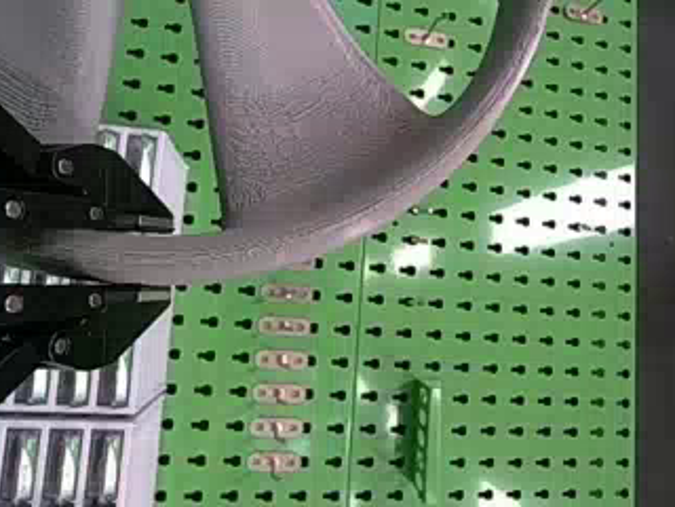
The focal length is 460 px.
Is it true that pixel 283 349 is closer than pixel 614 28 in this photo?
Yes

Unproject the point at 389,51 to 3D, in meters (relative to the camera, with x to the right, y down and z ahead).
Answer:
(0.086, -0.334, 0.754)

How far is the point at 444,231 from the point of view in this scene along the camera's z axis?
0.736m

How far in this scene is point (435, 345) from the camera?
0.716 meters

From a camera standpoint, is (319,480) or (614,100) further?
(614,100)

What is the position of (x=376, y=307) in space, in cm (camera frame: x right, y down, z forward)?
(6.1, 8.4, 70.9)

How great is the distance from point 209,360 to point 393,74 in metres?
0.539

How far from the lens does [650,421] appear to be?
82.0 centimetres

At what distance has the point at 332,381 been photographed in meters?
0.689

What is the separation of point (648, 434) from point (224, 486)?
0.759 metres

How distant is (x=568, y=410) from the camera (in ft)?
2.408

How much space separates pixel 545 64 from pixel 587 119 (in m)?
0.123

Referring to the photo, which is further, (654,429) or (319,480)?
(654,429)

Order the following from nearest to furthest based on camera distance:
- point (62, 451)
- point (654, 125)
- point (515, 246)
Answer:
point (62, 451), point (515, 246), point (654, 125)

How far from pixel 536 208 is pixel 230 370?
0.562m

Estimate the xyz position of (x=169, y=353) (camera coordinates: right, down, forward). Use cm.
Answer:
(-24.2, 14.5, 66.6)

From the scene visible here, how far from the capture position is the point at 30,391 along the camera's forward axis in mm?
501

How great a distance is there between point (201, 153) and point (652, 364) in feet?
2.936

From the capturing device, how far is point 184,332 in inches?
26.32

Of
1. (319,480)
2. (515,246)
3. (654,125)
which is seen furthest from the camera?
(654,125)

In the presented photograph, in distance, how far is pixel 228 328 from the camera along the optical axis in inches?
26.67

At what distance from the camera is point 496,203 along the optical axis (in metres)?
0.754

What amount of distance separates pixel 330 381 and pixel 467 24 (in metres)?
0.641
